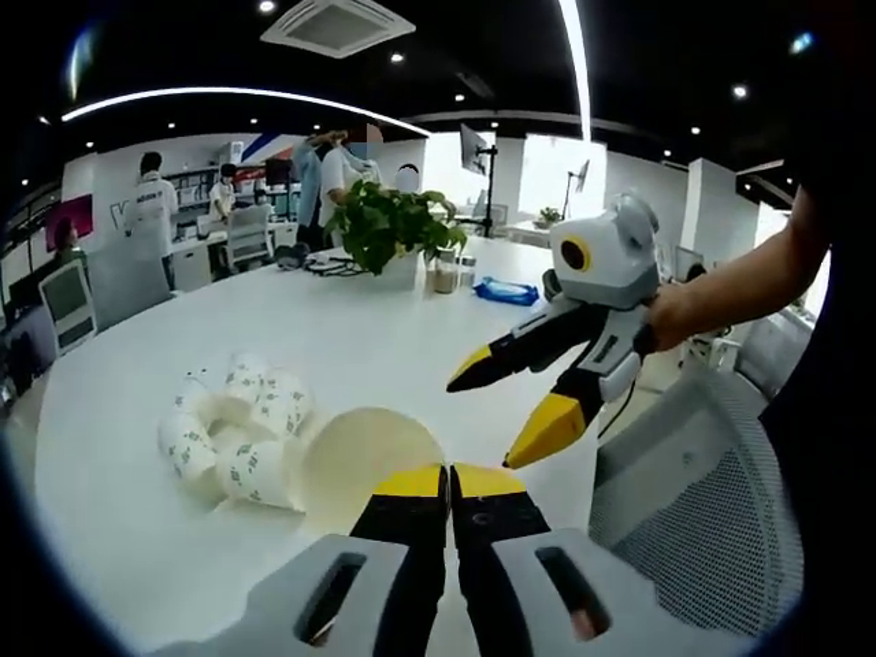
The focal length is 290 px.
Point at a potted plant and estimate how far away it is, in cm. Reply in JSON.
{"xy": [393, 226], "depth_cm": 68.9}
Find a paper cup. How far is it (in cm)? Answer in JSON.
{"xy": [367, 463], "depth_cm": 11.4}
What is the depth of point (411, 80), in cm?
320.6
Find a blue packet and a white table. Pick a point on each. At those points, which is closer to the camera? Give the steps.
Blue packet: pixel (507, 292), depth ~ 77.6 cm
White table: pixel (344, 322), depth ~ 59.6 cm
Compare the depths: 59.6 < 77.6
Closer to the camera: white table
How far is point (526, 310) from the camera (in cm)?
73.8
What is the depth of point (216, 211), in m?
2.668
